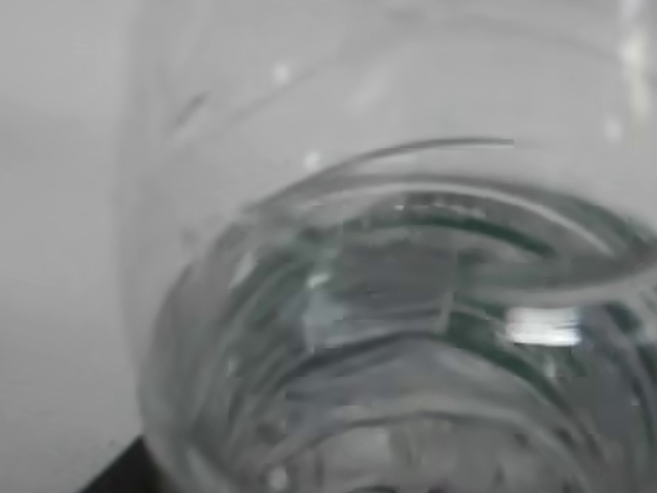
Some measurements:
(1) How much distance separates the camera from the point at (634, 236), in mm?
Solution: about 243 mm
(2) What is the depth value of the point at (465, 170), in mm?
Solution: about 266 mm
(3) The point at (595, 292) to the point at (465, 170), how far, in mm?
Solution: about 62 mm
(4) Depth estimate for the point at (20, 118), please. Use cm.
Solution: about 29.1 cm
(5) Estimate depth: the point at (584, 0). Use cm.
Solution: about 35.2 cm
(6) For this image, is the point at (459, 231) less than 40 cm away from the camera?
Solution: yes
